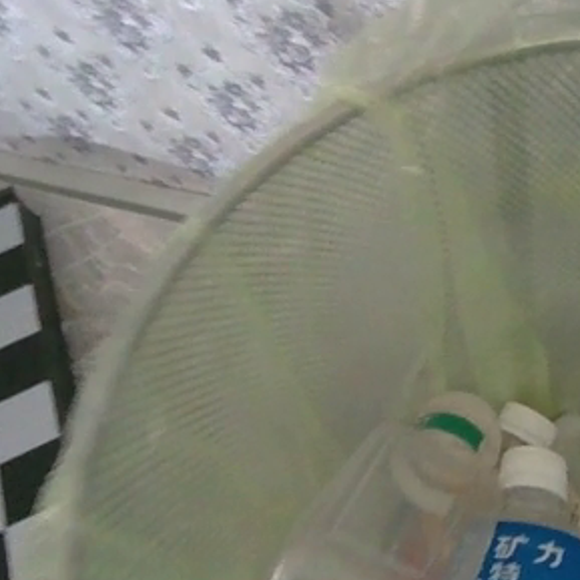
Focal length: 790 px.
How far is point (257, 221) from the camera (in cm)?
22.8
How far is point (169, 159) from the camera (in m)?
0.601
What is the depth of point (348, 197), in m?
0.238
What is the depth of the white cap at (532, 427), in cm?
39.5
